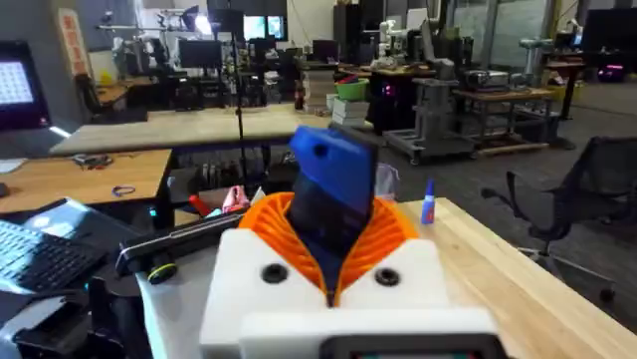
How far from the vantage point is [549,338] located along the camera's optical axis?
57.2 cm

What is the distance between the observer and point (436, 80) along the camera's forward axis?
399.4 cm

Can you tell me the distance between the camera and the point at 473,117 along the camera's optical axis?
4.667 metres

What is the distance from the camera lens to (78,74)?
269.5 centimetres

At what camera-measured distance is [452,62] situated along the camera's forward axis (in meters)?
4.116

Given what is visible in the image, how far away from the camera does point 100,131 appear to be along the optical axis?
7.111ft

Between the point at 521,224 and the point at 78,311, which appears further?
the point at 521,224

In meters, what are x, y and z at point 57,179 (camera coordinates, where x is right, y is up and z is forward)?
(-1.058, -0.022, 1.449)

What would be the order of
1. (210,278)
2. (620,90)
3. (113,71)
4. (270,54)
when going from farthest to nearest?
(620,90)
(270,54)
(113,71)
(210,278)

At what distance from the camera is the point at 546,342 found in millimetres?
563

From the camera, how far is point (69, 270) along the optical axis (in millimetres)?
676

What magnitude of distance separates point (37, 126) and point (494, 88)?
4.240 m

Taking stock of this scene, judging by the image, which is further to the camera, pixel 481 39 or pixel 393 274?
pixel 481 39

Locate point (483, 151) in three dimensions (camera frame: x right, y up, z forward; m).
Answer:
(1.814, 0.263, 4.118)

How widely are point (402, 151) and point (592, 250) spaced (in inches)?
82.35

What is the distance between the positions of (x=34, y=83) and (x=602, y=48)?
6.343m

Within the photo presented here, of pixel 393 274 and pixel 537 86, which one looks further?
pixel 537 86

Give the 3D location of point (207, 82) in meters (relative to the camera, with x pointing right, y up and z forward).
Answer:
(-1.028, 0.822, 3.251)

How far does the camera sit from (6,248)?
0.739m

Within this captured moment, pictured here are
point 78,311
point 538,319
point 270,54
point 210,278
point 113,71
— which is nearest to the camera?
point 210,278

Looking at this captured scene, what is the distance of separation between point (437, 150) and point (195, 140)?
2761 mm

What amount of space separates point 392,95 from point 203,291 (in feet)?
14.764

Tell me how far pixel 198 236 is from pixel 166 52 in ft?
13.744
